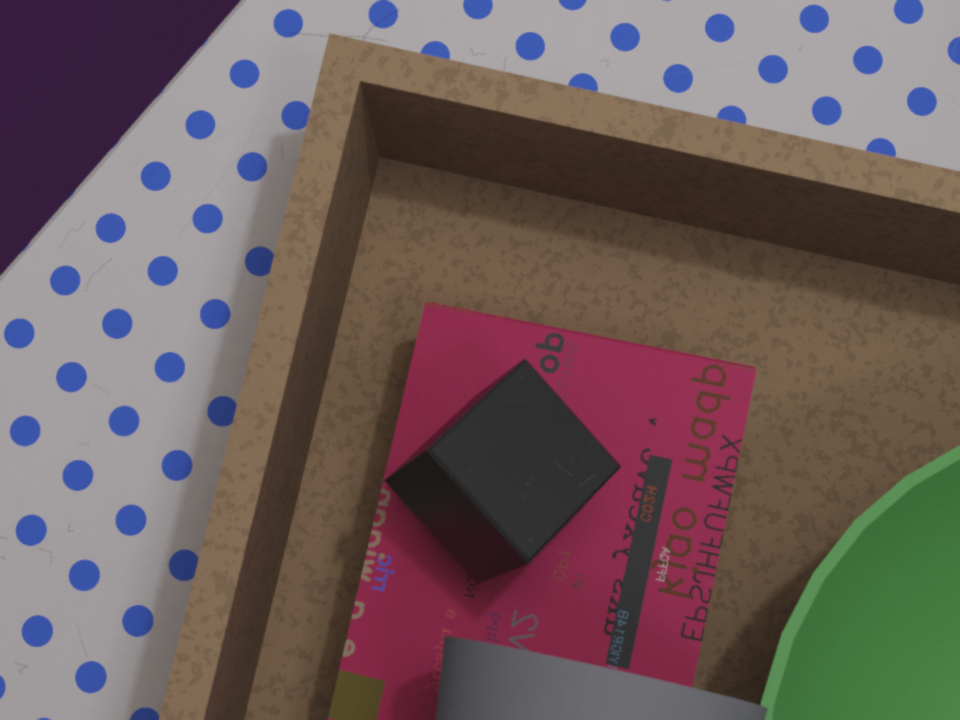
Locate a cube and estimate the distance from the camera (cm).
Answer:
[503, 474], 32.1 cm

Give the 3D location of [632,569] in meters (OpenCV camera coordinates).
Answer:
(0.040, 0.055, 0.358)

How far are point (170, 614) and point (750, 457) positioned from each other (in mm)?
178

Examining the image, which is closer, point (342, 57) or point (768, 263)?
point (342, 57)

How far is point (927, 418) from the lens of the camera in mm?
411

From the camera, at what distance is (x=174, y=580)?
1.338 feet

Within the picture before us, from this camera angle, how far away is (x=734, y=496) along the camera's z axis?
408mm

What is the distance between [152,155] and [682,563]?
0.204 metres

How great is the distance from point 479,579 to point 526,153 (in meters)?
0.119

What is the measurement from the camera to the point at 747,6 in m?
0.430

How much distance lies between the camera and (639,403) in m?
0.364

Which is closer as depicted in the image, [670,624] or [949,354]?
[670,624]

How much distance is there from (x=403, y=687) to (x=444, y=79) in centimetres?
15.8

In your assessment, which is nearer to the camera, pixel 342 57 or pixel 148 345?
pixel 342 57

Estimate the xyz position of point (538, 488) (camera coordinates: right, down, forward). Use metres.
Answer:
(0.014, 0.030, 0.323)

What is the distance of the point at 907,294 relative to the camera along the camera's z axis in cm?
41.6

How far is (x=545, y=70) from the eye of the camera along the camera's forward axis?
1.402 ft

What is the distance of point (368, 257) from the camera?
41.7 centimetres
